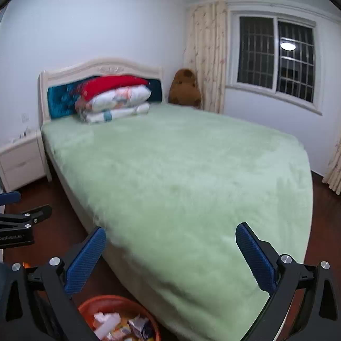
Query: how far between the orange bin near (x=90, y=304) and the spot at pixel (x=277, y=107)
Roughly is fine.
Result: 261 cm.
Query: How far away does the orange bin near (x=90, y=304) sit from the point where this was shot? Roughly is fine.
Result: 29 cm.
Query: Camera-to-spot at pixel (x=277, y=107) range? Roughly is fine.
Result: 178 cm.
Query: Distance from camera: which is greater, the spot at pixel (x=173, y=221) or the spot at pixel (x=155, y=59)?
Result: The spot at pixel (x=155, y=59).
